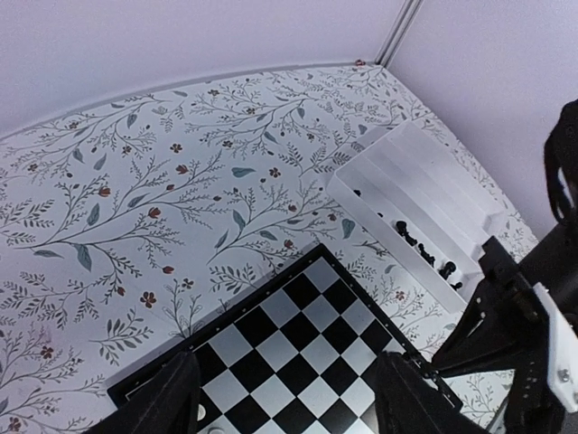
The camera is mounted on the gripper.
**Question:** Camera distance of point 229,147 (centimetres)? Number only.
**Answer:** 42.8

**Question:** Is point 125,256 or point 424,146 the nearer one?
**Answer:** point 125,256

**Question:** Camera distance of point 120,325 (centimetres)? Number only.
**Answer:** 26.4

